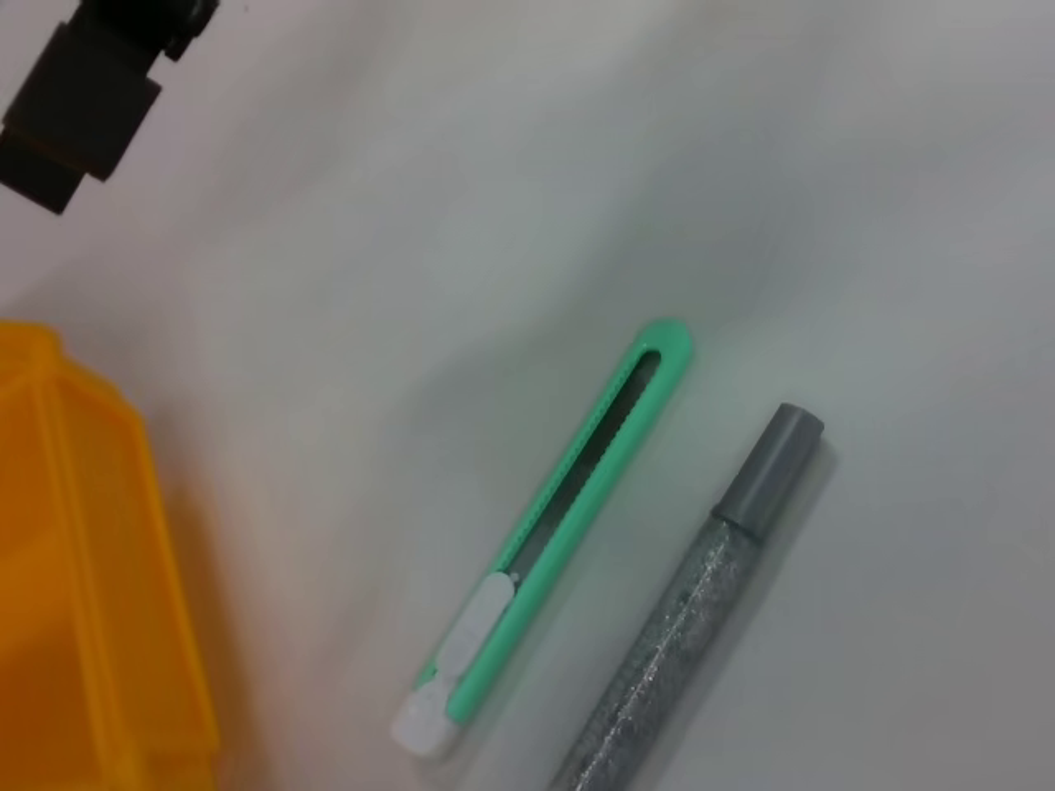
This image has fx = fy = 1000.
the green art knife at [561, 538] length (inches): 5.1
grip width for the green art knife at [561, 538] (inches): 0.6
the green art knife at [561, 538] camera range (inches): 10.1
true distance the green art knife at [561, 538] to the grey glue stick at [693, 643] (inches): 1.7
